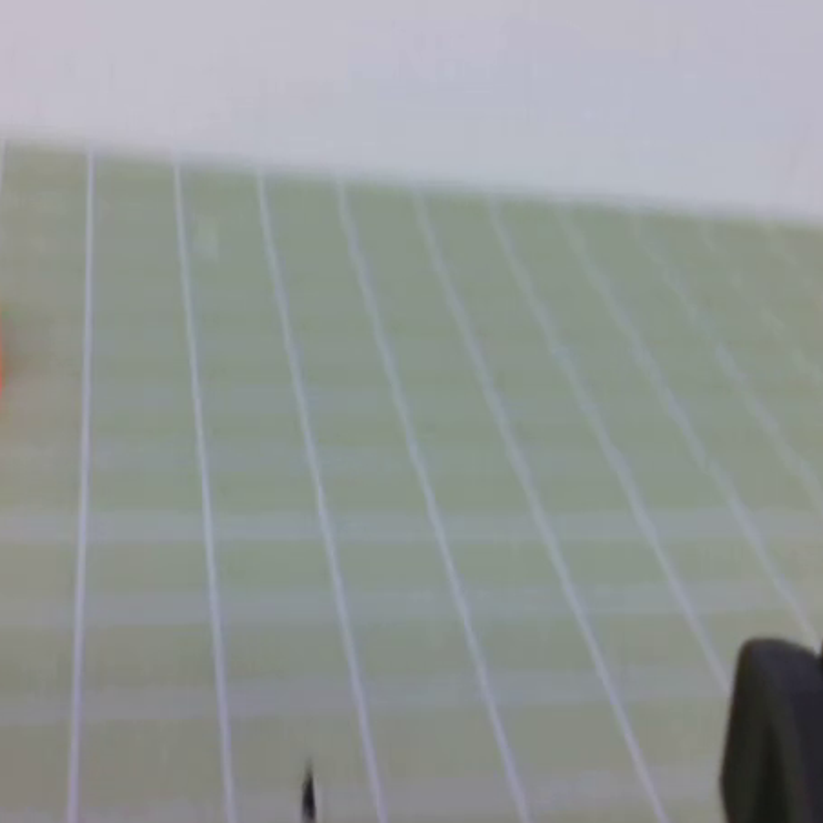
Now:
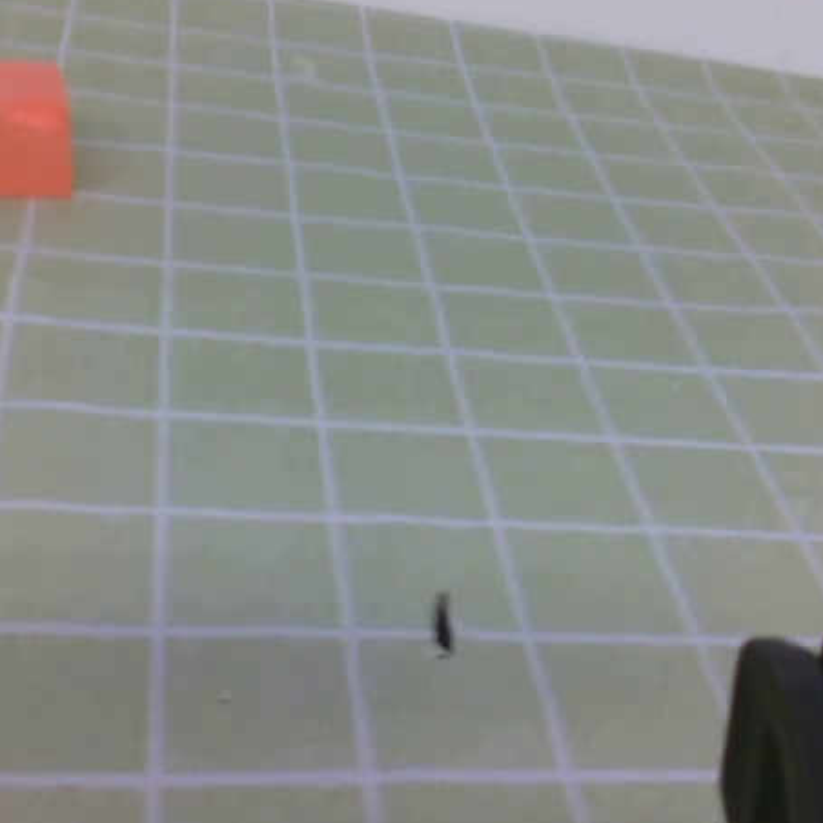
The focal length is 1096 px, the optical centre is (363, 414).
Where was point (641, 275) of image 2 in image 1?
[496, 430]
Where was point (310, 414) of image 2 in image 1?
[207, 593]
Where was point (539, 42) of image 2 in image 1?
[418, 193]
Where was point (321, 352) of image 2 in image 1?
[218, 531]
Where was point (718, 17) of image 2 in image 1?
[573, 165]
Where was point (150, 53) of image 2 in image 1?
[67, 236]
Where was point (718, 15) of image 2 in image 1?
[573, 163]
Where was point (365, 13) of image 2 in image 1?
[261, 175]
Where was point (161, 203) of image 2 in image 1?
[79, 392]
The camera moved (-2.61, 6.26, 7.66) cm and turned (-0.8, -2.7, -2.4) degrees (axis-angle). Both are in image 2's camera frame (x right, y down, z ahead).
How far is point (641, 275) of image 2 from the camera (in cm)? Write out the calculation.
Match in image 1: (496, 430)
Lens distortion: small
Corrected for the turn = (496, 430) rotated by (0.8, 2.7, 2.4) degrees = (548, 421)
Disparity in y = 421 − 275 = 146 px
Pixels from centre = 421 − 414 = 7 px
Depth = (focal length × move down − pixels from centre × move ahead) / disparity = (1096 × 6.26 − 7 × 7.66) / 146 = (6860.96 − 53.62) / 146 = 6807.34 / 146 = 46.6 cm
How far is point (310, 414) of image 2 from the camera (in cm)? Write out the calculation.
Match in image 1: (207, 593)
Lens distortion: small
Corrected for the turn = (207, 593) rotated by (0.8, 2.7, 2.4) degrees = (253, 571)
Disparity in y = 571 − 414 = 157 px
Pixels from centre = 571 − 414 = 157 px
Depth = (focal length × move down − pixels from centre × move ahead) / disparity = (1096 × 6.26 − 157 × 7.66) / 157 = (6860.96 − 1202.62) / 157 = 5658.34 / 157 = 36.0 cm
